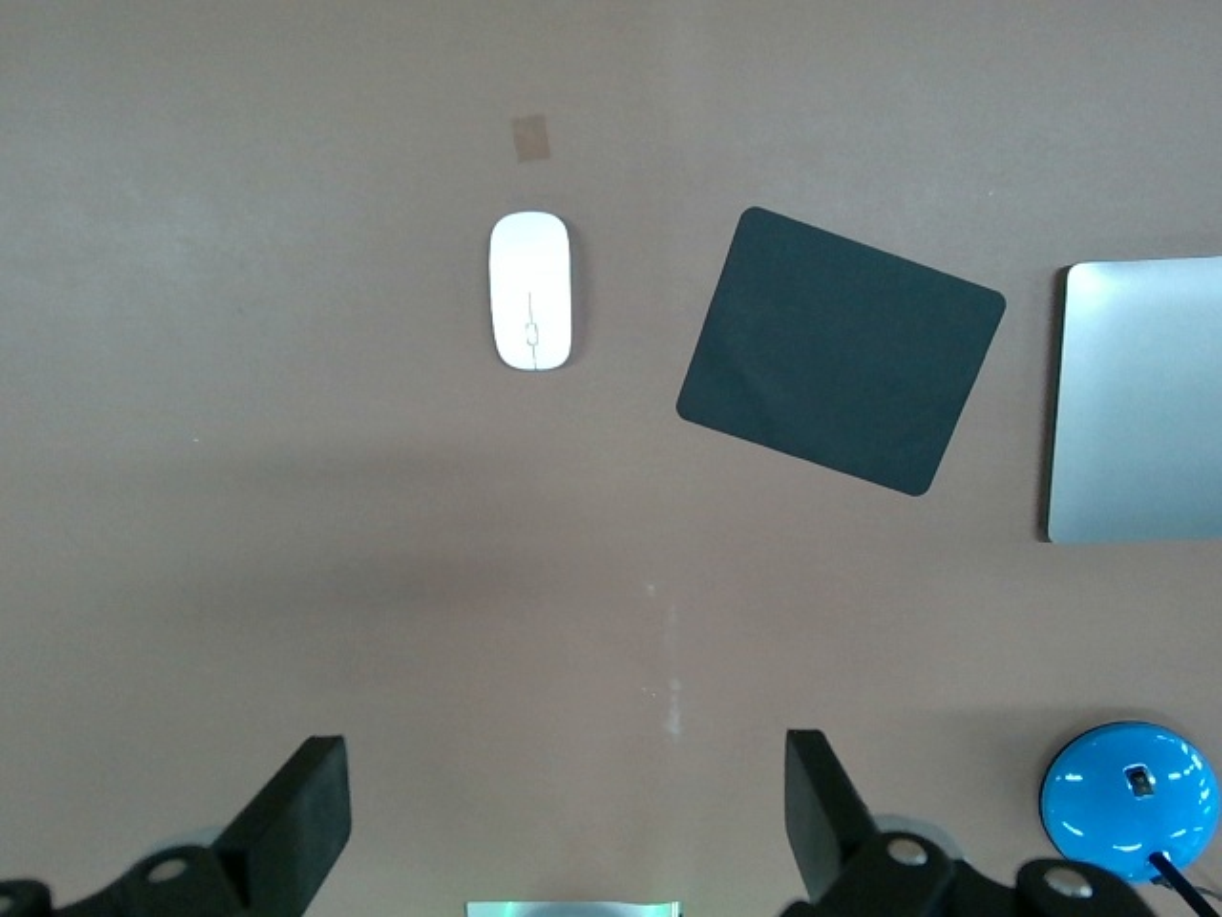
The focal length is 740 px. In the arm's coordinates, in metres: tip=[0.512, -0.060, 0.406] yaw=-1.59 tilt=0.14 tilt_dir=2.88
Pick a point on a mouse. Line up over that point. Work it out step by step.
Mouse: pixel (527, 249)
Spot straight below the gripper: (621, 426)
Gap right in the image ≈ -0.064 m
Gap up in the image ≈ 0.132 m
Image right, in the arm's axes = (cos(yaw), sin(yaw)) = (cos(-1.59), sin(-1.59)) = (-0.019, -1.000)
Image up, in the arm's axes = (-sin(yaw), cos(yaw)) = (1.000, -0.019)
Move = gap right · image right + gap up · image up = -0.064 · (-0.019, -1.000) + 0.132 · (1.000, -0.019) = (0.133, 0.061) m
Goal = tip + move = (0.512, -0.060) + (0.133, 0.061) = (0.645, 0.001) m
Length of the move = √(0.133² + 0.061²) = 0.146 m
Lined up to begin with (within 0.02 m)? 0.146 ≥ 0.02, so no
